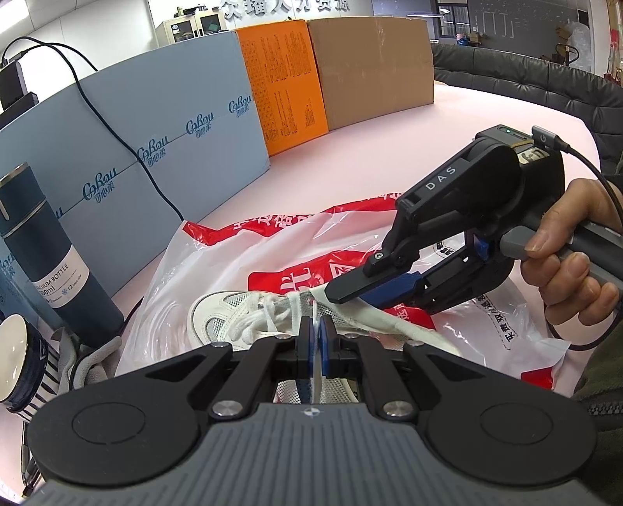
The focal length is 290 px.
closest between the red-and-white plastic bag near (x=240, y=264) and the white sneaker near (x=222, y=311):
the white sneaker
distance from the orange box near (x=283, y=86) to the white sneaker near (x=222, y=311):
51 cm
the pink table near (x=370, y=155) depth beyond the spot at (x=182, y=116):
17 cm
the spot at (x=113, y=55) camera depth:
230 cm
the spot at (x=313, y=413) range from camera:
6 cm
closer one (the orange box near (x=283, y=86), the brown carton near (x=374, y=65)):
the orange box
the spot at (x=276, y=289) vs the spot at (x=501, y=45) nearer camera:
the spot at (x=276, y=289)
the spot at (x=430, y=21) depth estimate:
461 cm
